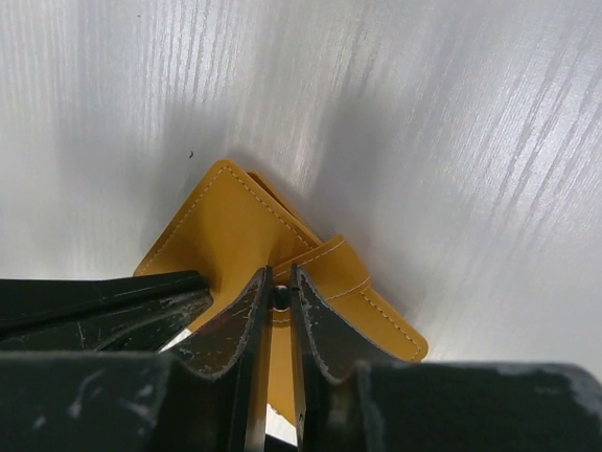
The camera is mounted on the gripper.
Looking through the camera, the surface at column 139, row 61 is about 15 cm away.
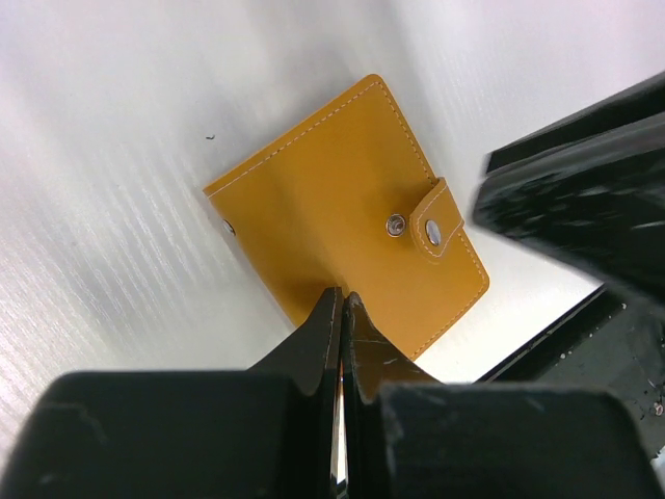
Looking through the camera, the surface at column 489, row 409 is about 3 cm away.
